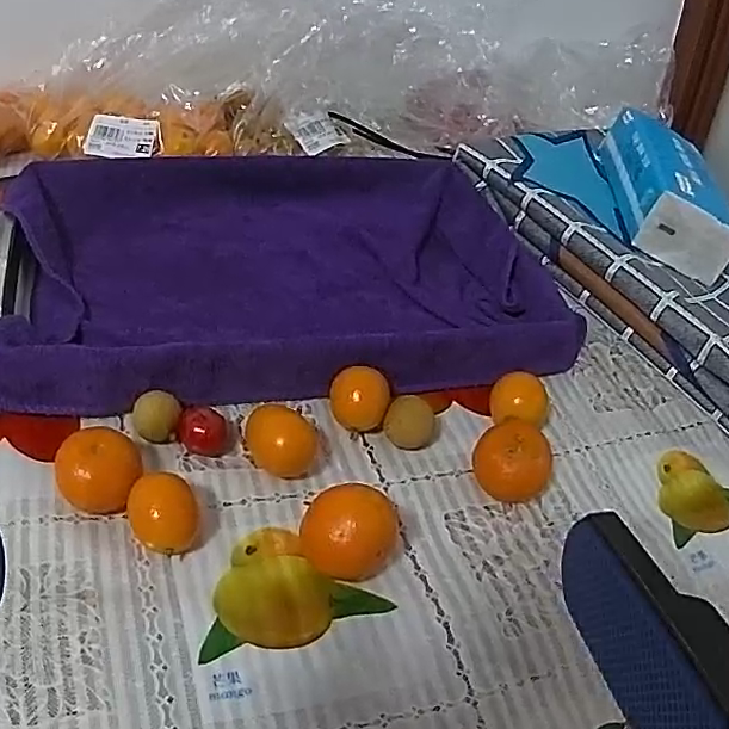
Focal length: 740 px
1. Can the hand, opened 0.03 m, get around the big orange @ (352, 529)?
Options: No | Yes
No
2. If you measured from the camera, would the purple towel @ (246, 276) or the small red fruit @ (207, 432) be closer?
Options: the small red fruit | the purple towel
the small red fruit
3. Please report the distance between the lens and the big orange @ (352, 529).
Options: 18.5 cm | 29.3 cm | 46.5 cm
29.3 cm
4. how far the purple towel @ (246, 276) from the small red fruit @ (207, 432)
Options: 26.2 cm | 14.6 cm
14.6 cm
